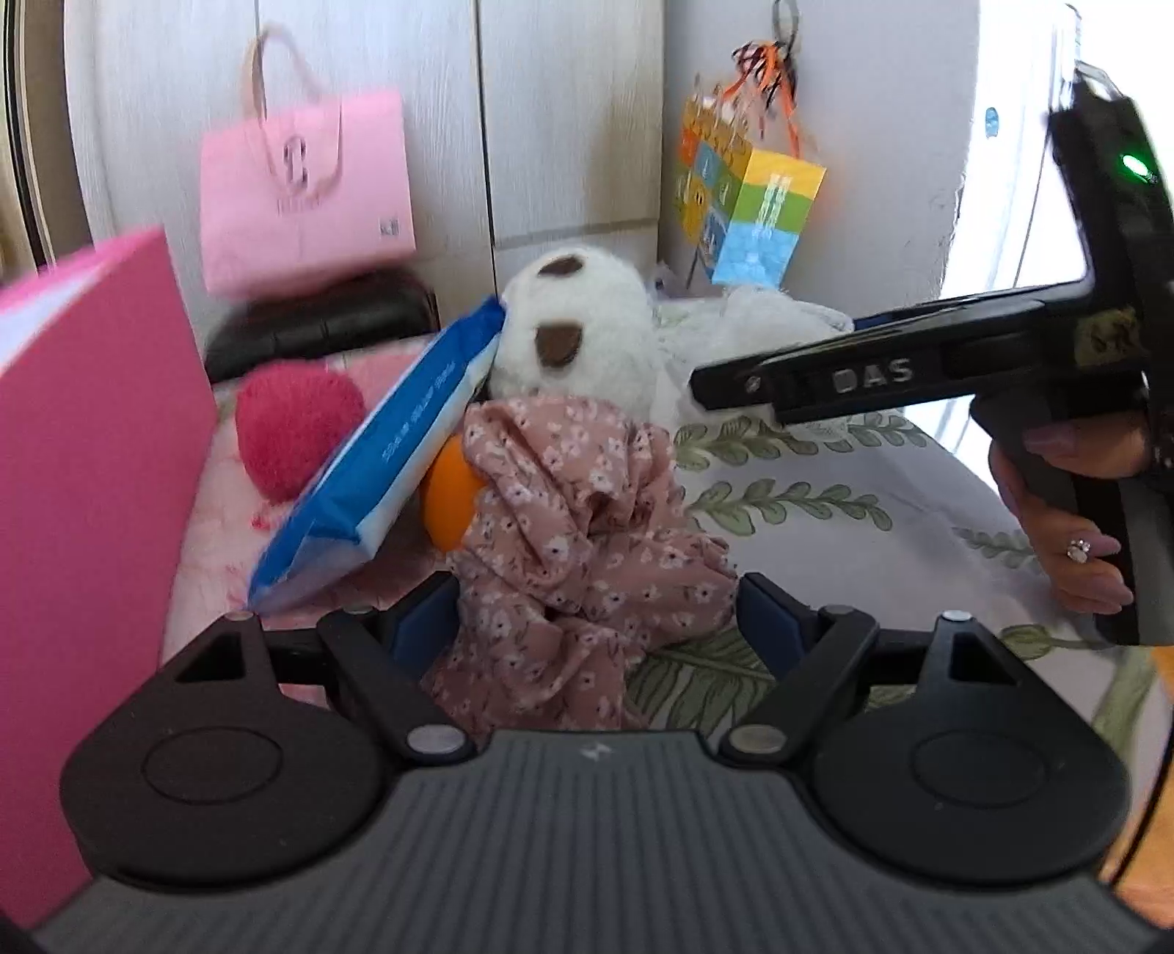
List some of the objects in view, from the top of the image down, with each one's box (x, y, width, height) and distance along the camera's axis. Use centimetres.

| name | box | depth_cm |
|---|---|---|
| pink paper bag | [200, 26, 215, 274] | 61.6 |
| colorful gift bag | [674, 88, 151, 200] | 59.5 |
| white stuffed animal | [489, 247, 362, 174] | 19.4 |
| black leather bag | [205, 269, 235, 116] | 67.8 |
| blue and white packet | [248, 297, 257, 316] | 12.3 |
| pink pom-pom ball | [235, 361, 130, 142] | 19.4 |
| orange ball | [420, 435, 66, 118] | 15.7 |

